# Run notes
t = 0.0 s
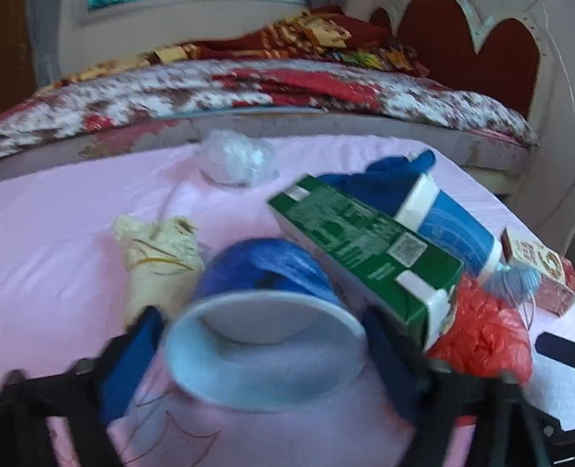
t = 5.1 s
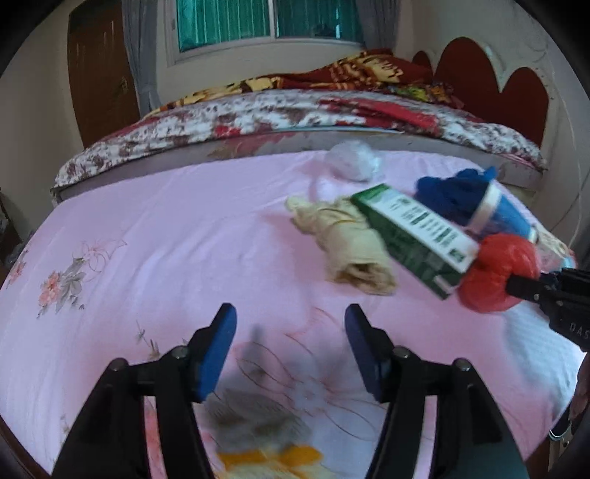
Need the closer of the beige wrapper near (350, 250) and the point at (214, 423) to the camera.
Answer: The closer one is the point at (214, 423).
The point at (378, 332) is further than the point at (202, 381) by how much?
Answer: Around 0.023 meters, I think.
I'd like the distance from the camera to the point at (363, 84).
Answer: About 1.011 meters from the camera.
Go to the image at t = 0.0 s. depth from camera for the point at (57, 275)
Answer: That's 0.167 meters.
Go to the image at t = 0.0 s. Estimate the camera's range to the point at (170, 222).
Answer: Estimated at 0.179 meters.
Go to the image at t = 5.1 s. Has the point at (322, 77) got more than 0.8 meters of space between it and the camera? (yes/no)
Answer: yes
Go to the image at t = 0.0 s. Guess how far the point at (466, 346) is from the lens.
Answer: I'd estimate 0.113 meters.
